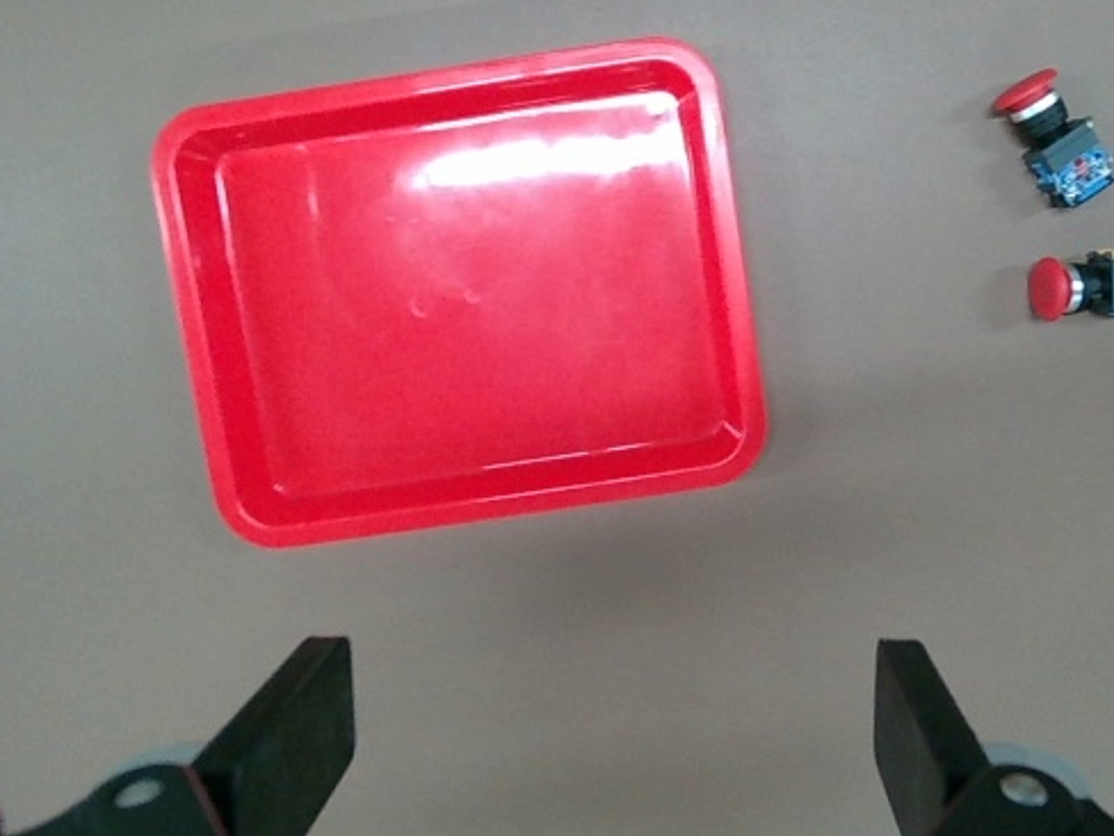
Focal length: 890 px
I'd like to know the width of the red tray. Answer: Roughly 329 millimetres.
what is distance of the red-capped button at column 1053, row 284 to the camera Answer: Roughly 519 millimetres.
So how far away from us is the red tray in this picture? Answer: Roughly 542 millimetres.
